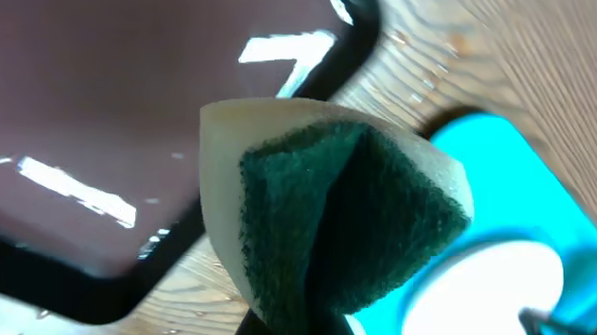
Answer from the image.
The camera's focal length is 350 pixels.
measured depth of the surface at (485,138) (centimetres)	28
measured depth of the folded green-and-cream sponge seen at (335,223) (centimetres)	7
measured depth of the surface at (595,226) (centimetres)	38
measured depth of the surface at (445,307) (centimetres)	37
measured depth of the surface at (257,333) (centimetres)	6
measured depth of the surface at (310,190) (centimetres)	6
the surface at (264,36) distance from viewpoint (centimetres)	21
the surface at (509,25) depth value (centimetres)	25
